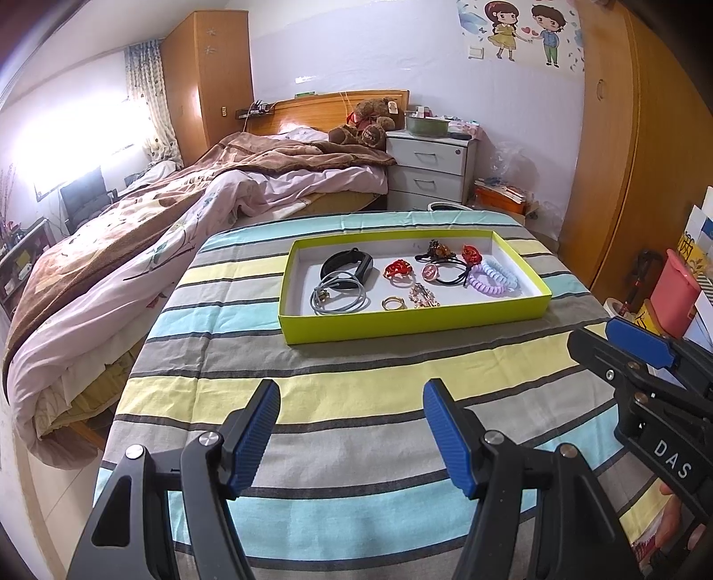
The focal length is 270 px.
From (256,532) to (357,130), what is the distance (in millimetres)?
1567

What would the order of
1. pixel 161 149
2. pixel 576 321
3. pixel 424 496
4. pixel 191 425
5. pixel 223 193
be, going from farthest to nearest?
pixel 161 149, pixel 223 193, pixel 576 321, pixel 191 425, pixel 424 496

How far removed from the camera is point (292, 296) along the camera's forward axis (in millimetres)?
288

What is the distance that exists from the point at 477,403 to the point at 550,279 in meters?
0.245

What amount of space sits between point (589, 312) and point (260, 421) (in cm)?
37.8

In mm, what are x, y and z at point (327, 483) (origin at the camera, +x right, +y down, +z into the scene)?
(-17, 112, 154)

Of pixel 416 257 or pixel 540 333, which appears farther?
pixel 416 257

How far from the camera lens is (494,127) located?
115.1cm

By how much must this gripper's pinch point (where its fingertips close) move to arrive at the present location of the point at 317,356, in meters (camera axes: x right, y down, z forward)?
(-0.032, 0.004, 0.106)

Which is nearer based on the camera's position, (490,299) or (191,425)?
(191,425)

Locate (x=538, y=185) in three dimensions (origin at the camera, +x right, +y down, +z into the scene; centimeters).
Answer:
(107.7, -74.1, 120.8)

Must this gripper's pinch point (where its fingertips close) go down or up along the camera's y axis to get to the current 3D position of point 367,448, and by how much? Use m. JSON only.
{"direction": "down", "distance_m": 0.059}

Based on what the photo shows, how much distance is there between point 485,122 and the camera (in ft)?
3.814

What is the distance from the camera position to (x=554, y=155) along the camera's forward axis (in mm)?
1044

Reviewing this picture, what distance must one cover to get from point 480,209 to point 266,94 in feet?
6.715

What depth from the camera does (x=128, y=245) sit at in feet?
1.874

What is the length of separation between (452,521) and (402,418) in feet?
0.284

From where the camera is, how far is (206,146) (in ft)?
5.673

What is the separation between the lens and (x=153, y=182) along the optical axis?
166.9 cm

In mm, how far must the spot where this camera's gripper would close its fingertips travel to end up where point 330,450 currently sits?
76

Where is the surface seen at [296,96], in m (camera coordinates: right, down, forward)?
(-0.453, -1.688, 1.622)

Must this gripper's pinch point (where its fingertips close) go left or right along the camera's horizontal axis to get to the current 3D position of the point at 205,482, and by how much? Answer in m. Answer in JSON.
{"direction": "left", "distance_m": 0.039}

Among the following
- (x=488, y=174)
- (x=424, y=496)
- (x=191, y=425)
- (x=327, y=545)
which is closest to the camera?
(x=327, y=545)

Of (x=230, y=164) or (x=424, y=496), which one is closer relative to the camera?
(x=424, y=496)

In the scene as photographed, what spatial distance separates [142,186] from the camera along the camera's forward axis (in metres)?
1.596

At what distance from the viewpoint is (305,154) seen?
1.157 m

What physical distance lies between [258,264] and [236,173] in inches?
20.85
